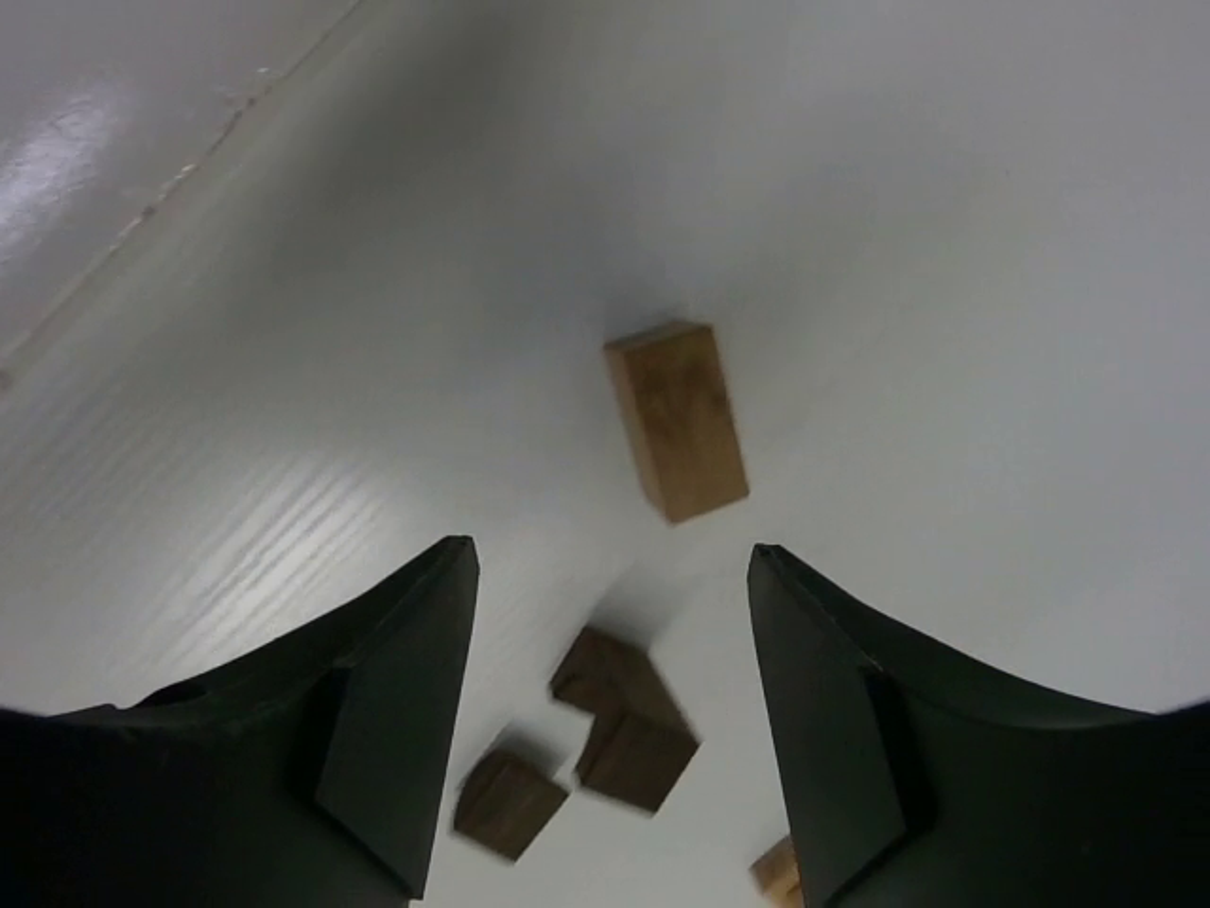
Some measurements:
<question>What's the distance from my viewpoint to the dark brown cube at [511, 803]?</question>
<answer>That's 268 mm.</answer>
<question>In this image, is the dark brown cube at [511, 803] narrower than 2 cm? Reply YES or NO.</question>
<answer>NO</answer>
